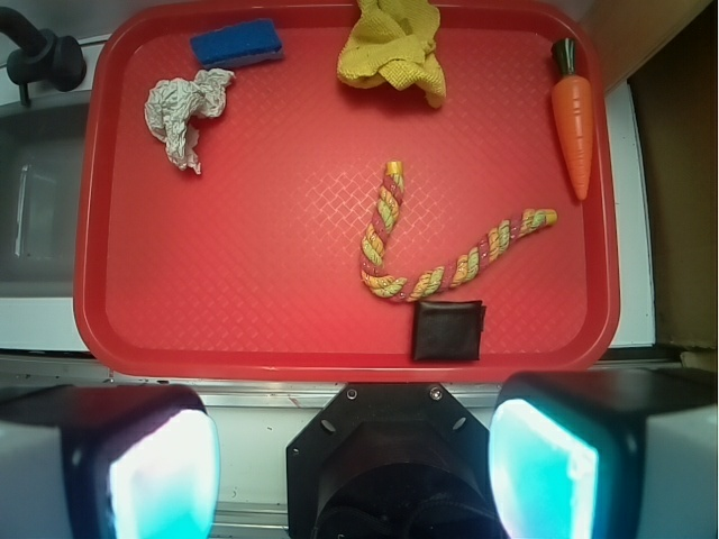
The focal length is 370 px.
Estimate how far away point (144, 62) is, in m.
0.318
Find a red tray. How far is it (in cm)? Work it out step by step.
Pixel: (336, 338)
Opposite edges: (82, 191), (611, 191)
Size in the image = 611 - 82 = 529 px
True size ≈ 42.4 cm
Depth = focal length * true size / size in the image = 370 * 42.4 / 529 = 29.7 cm
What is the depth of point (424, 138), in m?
0.300
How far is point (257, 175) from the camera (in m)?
0.303
